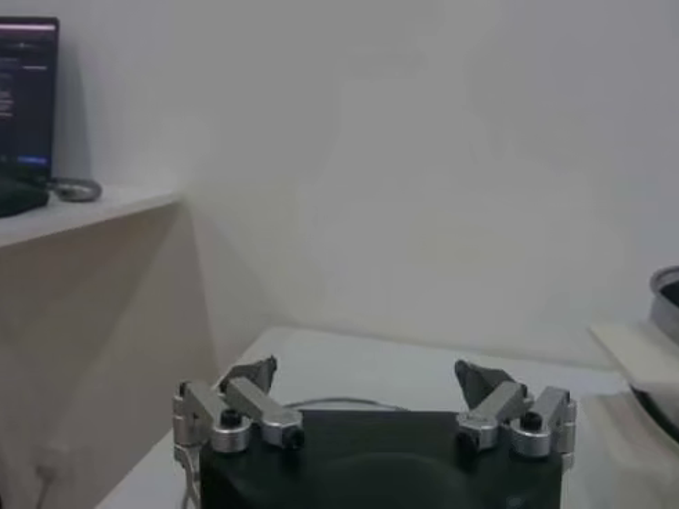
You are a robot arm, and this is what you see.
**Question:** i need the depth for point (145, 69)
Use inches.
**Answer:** Roughly 28.1 in

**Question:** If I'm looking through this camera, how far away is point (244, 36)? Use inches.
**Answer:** Roughly 26.2 in

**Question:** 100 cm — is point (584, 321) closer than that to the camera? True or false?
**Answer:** True

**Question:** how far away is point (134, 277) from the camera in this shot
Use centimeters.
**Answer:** Roughly 79.4 cm

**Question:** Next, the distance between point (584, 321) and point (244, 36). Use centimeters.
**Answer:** Roughly 63.0 cm

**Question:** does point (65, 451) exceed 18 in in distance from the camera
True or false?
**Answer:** True

